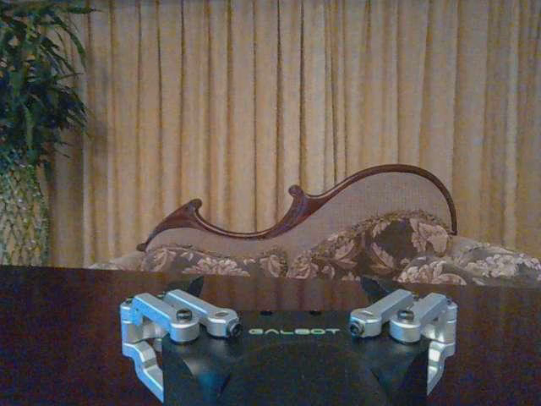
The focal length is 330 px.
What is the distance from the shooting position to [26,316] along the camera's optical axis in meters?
0.43

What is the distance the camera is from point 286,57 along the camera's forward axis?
7.295 feet

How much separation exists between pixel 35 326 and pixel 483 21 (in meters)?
2.70

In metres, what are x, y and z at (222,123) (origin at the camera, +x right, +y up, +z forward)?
(-0.311, 0.570, 2.315)

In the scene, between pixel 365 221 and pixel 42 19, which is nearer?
pixel 365 221

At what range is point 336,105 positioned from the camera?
2220 millimetres

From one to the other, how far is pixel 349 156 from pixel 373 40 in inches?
30.73

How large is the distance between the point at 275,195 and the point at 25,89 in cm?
155.8

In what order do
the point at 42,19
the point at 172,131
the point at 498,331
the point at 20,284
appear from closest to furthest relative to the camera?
the point at 498,331 < the point at 20,284 < the point at 42,19 < the point at 172,131

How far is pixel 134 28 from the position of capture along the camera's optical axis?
238.6 centimetres

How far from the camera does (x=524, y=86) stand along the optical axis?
81.00 inches

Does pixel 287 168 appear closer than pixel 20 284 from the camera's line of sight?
No

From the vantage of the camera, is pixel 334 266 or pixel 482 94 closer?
pixel 334 266

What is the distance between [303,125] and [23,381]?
6.915ft

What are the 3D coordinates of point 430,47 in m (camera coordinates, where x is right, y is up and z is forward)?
(1.064, 1.026, 2.135)

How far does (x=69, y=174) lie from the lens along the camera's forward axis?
2.51m

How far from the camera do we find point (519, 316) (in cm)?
43.1

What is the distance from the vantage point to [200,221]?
184.9cm

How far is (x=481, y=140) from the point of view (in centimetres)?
211.0

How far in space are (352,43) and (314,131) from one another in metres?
0.64

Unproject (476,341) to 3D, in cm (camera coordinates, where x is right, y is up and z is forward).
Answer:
(23.3, -15.2, 36.6)

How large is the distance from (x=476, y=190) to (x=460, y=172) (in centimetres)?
15.3

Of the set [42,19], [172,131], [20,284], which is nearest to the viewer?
[20,284]
